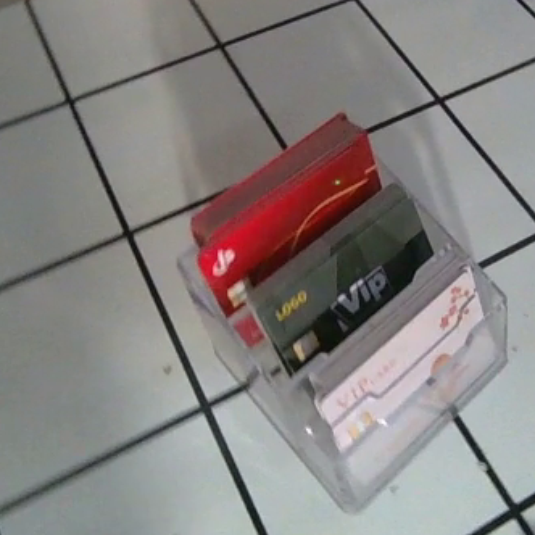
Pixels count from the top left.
In 3D, how far are the fingertips from the dark grey card at (353, 274)? Tell me briefly. Answer: About 7.1 inches from the dark grey card at (353, 274).
What distance along the pointing axis separates the jaws from the red card at (279, 208)? Tell me briefly. Answer: 6.3 inches from the fingertips.
If the gripper were to line up with the white card at (402, 355), would it shift left or right? Answer in a sentence. Answer: For the white card at (402, 355), it's right.
Is the gripper lined up with the red card at (279, 208) to within 1 inch? (yes/no) Answer: no
